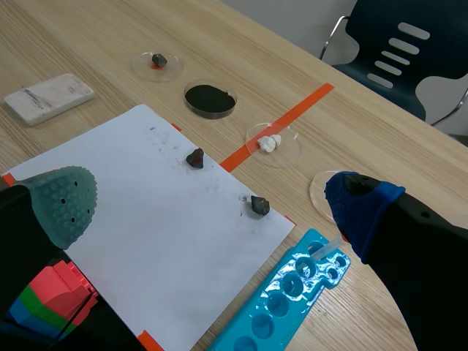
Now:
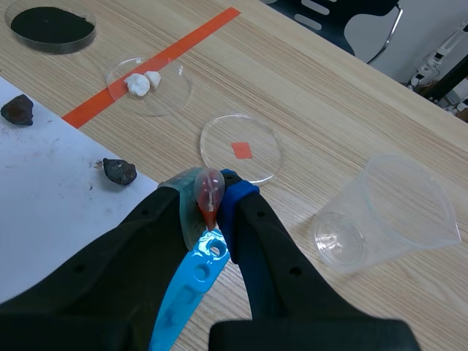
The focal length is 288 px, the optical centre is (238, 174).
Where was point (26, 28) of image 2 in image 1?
[193, 100]
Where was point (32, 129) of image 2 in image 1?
[203, 170]
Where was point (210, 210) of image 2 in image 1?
moved
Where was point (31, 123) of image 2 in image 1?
[202, 167]
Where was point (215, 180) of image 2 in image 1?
moved
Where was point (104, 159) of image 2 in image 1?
[252, 196]
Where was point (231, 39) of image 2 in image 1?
[328, 109]
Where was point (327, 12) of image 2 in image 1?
[399, 73]
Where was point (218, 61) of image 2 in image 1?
[319, 127]
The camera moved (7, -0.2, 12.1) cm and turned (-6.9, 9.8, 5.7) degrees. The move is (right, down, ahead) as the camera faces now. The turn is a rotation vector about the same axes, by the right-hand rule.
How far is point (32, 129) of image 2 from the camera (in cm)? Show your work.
Match in image 1: (203, 170)
Lens distortion: small
With the camera's turn undone = (203, 170) rotated by (6.9, -9.8, -5.7) degrees = (149, 140)
Shift in x = 149 - 32 = 117 px
Pixels from centre = 149 - 238 = -89 px
Depth = (focal length * move right - pixels from centre * move ahead) / shift = (288 * 7 - (-89) * 12.1) / 117 = (2016 - (-1076.9)) / 117 = 3092.9 / 117 = 26.4 cm
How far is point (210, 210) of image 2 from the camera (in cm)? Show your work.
Match in image 1: it moved, so can't triangulate
Estimated depth ~ 10.7 cm
